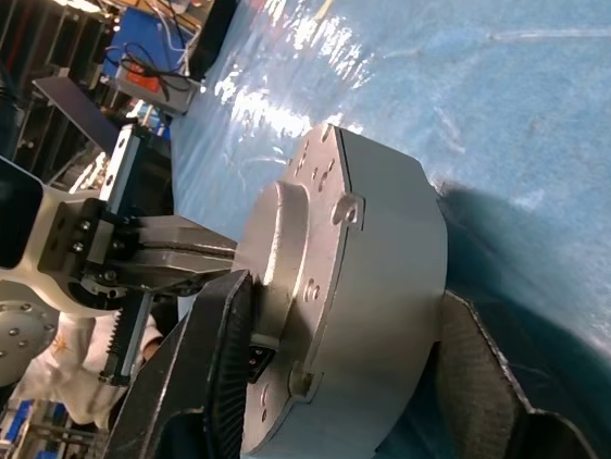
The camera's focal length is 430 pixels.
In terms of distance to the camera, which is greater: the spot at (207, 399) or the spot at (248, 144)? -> the spot at (248, 144)
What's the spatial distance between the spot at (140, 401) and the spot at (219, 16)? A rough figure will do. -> 98 cm
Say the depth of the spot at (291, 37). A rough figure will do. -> 39 cm
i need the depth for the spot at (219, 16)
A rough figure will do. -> 91 cm
